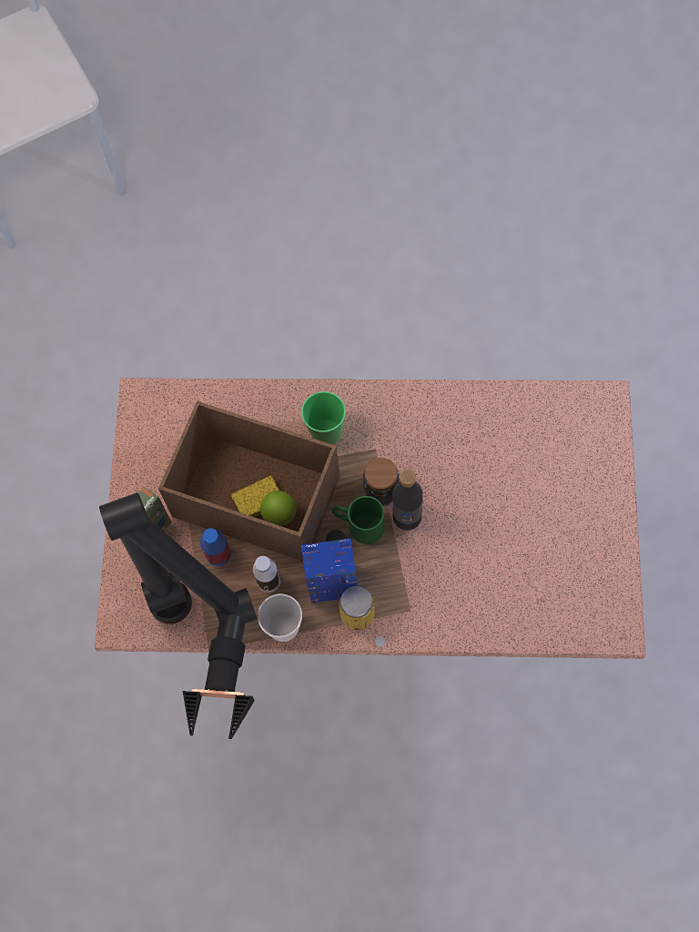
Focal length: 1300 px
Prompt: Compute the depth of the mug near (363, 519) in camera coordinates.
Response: 2.70 m, roughly.

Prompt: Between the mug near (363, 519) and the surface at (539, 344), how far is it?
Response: About 1.37 m, straight-line.

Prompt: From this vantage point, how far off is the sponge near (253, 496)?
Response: It's about 2.69 m away.

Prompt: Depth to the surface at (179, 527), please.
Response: Approximately 2.71 m.

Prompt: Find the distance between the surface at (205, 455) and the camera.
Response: It's 2.76 m away.

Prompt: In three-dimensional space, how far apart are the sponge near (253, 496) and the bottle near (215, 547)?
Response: Roughly 0.16 m.

